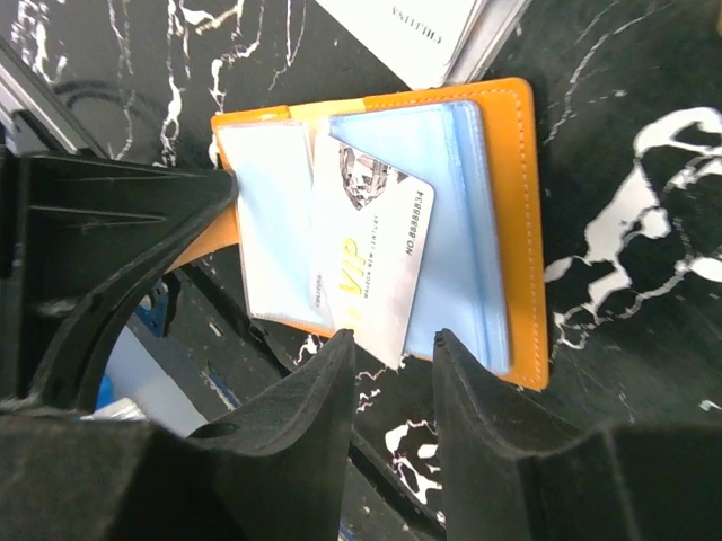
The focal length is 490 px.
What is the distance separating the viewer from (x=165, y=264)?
0.23m

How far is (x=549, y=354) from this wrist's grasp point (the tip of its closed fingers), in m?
0.06

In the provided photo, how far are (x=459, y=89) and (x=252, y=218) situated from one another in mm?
127

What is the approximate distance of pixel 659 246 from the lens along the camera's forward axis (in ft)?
0.42

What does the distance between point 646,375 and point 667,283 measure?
1.29 inches

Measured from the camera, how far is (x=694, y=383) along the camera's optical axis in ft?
0.45

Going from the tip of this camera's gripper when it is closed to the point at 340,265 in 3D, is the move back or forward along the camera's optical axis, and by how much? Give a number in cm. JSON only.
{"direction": "forward", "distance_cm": 5.4}

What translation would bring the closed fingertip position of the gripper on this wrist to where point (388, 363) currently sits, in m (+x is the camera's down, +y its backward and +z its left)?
(0.019, -0.060, -0.002)

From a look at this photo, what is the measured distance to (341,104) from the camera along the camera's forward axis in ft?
0.58

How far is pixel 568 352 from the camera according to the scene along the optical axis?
6.33 inches

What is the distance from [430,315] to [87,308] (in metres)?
0.13

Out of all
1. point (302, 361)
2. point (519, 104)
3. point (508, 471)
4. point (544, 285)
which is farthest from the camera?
point (302, 361)

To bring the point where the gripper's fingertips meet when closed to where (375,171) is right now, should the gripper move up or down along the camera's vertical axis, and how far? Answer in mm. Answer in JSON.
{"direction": "up", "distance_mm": 55}

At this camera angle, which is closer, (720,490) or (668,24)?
(720,490)

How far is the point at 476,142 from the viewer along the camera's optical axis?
14.1 cm

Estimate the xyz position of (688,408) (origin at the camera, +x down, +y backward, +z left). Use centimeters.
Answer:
(4.2, -14.0, -10.0)

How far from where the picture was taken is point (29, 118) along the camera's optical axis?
388 millimetres

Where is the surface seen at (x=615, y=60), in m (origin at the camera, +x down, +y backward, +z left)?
(-0.054, -0.120, -0.065)

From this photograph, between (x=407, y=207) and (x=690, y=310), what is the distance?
0.298 ft

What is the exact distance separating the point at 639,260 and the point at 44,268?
21.2 cm

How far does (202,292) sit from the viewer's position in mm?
327

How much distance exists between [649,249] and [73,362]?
0.669ft

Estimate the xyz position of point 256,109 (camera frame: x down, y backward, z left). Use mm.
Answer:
(-68, -210, 43)

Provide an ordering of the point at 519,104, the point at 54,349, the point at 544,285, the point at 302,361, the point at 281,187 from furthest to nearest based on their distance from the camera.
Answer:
the point at 302,361 → the point at 281,187 → the point at 54,349 → the point at 544,285 → the point at 519,104

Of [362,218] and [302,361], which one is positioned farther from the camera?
[302,361]

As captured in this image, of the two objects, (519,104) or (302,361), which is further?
(302,361)

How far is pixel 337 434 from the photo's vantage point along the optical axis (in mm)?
125
